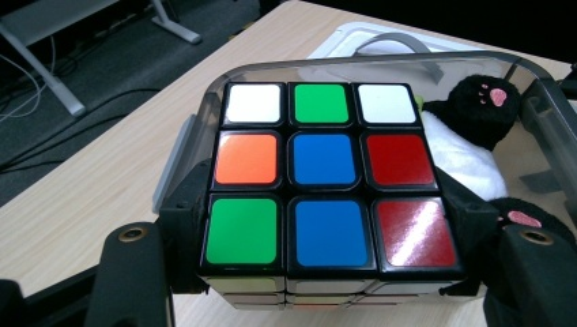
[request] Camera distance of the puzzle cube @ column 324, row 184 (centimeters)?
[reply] 7.3 cm
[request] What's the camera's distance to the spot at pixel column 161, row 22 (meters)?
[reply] 1.884 m
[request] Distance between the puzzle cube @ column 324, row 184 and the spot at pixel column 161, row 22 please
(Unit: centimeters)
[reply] 218.9 cm
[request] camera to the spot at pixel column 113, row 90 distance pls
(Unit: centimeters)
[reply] 157.7 cm
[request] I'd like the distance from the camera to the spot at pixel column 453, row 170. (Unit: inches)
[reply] 7.2 in
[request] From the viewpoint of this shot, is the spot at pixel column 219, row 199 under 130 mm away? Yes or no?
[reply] yes
